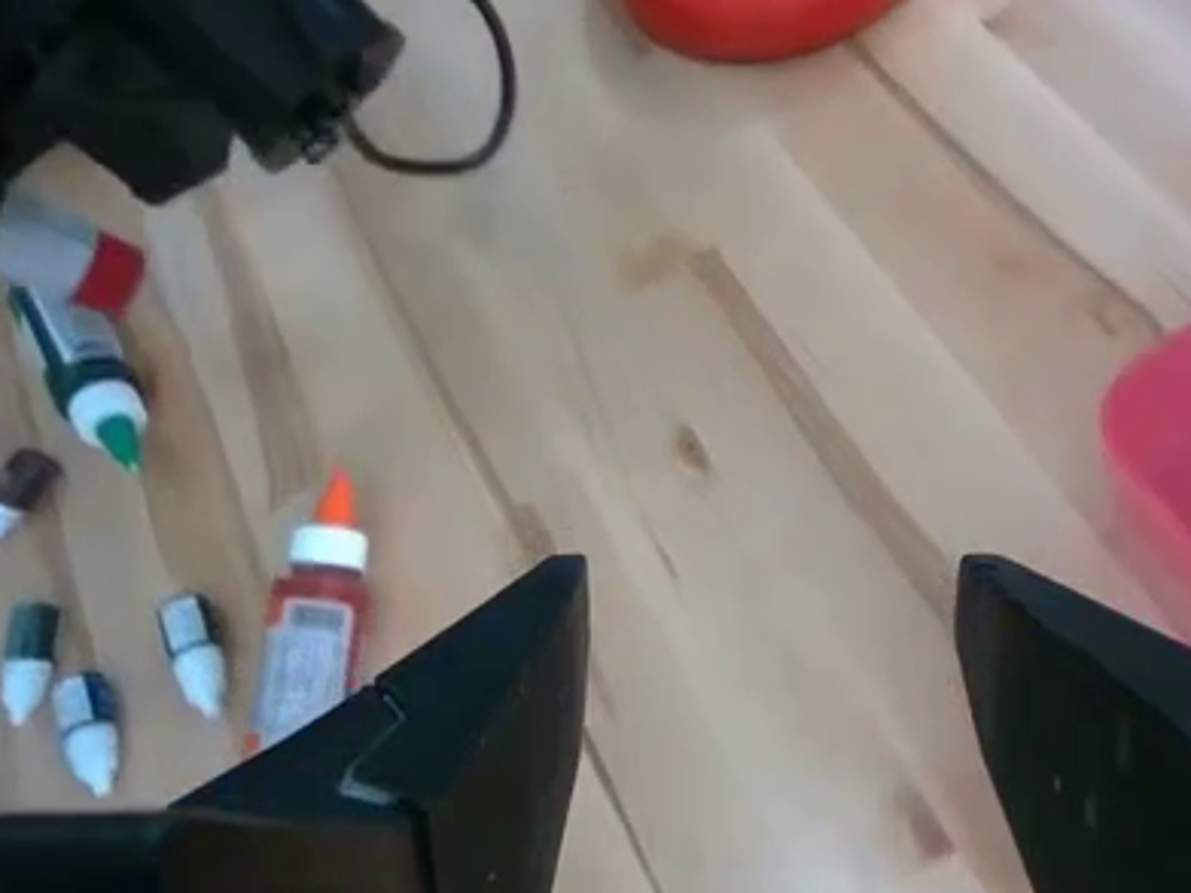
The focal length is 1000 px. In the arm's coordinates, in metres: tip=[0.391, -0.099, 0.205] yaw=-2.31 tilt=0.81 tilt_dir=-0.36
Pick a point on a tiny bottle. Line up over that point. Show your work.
Tiny bottle: pixel (321, 598)
Where the gripper would land: (992, 751)
Error right in the image ≈ -0.220 m
Error up in the image ≈ 0.053 m
Image right, in the arm's axes = (cos(yaw), sin(yaw)) = (cos(-2.31), sin(-2.31)) = (-0.674, -0.739)
Image up, in the arm's axes = (-sin(yaw), cos(yaw)) = (0.739, -0.674)
Move = error right × image right + error up × image up = -0.220 × (-0.674, -0.739) + 0.053 × (0.739, -0.674) = (0.187, 0.127) m
Target = tip + move = (0.391, -0.099) + (0.187, 0.127) = (0.578, 0.028) m
Distance to move = √(0.187² + 0.127²) = 0.226 m
Lined up to begin with (within 0.02 m)? 0.226 ≥ 0.02, so no
